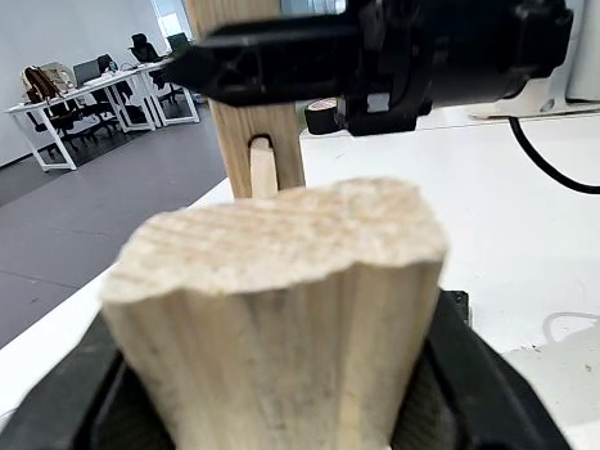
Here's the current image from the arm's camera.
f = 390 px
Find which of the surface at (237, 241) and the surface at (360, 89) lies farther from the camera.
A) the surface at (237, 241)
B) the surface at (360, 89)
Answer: B
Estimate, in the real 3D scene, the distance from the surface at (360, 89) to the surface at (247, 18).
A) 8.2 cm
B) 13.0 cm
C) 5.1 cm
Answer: C
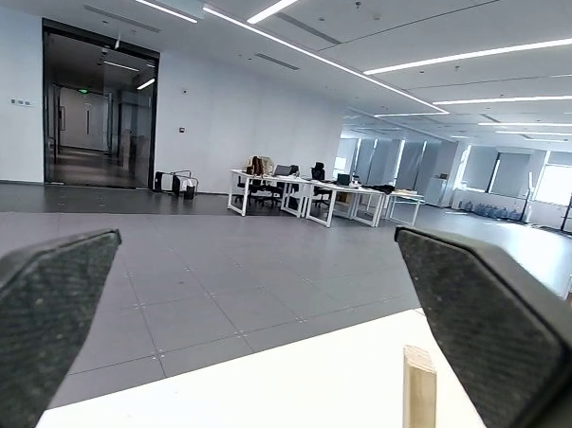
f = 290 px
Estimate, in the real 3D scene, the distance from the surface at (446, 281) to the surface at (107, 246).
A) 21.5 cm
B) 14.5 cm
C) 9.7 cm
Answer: C
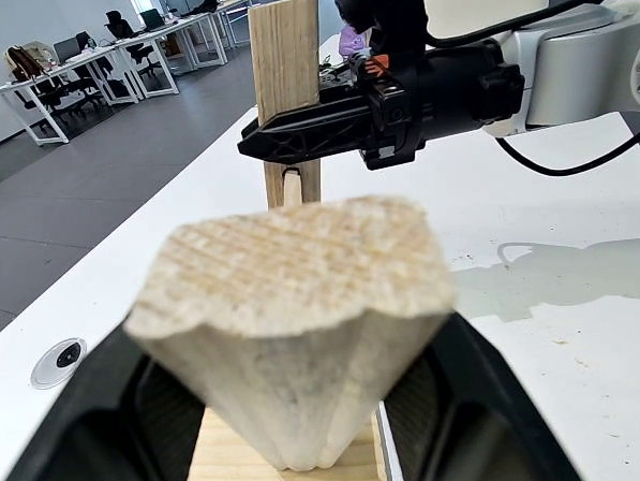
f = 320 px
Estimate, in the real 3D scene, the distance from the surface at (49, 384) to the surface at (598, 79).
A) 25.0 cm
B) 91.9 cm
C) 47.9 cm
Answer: C
